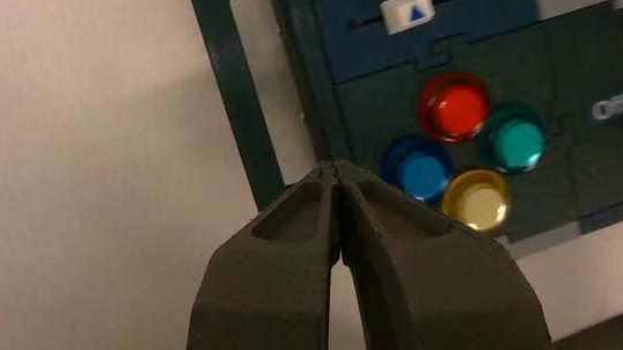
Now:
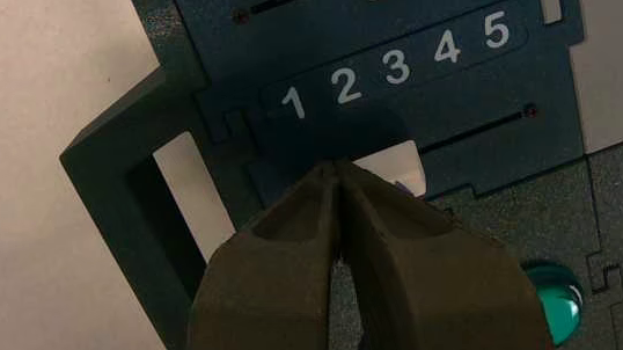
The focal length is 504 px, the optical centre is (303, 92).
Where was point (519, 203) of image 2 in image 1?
[497, 52]
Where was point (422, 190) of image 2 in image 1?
[431, 24]
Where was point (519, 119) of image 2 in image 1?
out of view
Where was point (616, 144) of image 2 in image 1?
[561, 14]
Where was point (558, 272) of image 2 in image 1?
[527, 111]
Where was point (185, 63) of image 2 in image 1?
out of view
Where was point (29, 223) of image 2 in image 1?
[102, 113]
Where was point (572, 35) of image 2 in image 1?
out of view
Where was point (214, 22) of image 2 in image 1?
out of view
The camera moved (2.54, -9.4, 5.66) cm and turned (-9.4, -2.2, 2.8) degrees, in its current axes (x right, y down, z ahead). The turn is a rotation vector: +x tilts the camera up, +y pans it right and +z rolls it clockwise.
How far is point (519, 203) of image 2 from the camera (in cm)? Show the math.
In image 1: (497, 52)
Lens distortion: small
With the camera's turn undone = (497, 52) rotated by (9.4, 2.2, -2.8) degrees = (521, -45)
Disparity in y = -45 - 203 = -248 px
Pixels from centre = -45 - 92 = -137 px
Depth = (focal length * move down - pixels from centre * move ahead) / disparity = (504 * (-9.4) - (-137) * 5.66) / (-248) = (-4737.6 - (-775.42)) / (-248) = -3962.18 / (-248) = 16.0 cm
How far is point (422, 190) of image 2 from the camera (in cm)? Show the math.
In image 1: (431, 24)
Lens distortion: small
With the camera's turn undone = (431, 24) rotated by (9.4, 2.2, -2.8) degrees = (451, -71)
Disparity in y = -71 - 190 = -261 px
Pixels from centre = -71 - 92 = -163 px
Depth = (focal length * move down - pixels from centre * move ahead) / disparity = (504 * (-9.4) - (-163) * 5.66) / (-261) = (-4737.6 - (-922.58)) / (-261) = -3815.02 / (-261) = 14.6 cm
